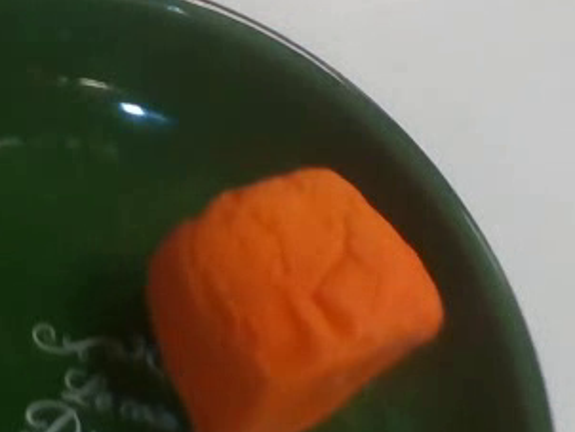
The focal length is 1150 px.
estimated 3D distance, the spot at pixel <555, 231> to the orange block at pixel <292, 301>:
13.5 centimetres
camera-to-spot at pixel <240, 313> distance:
25.6 centimetres
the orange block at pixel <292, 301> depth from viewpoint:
25.6 centimetres
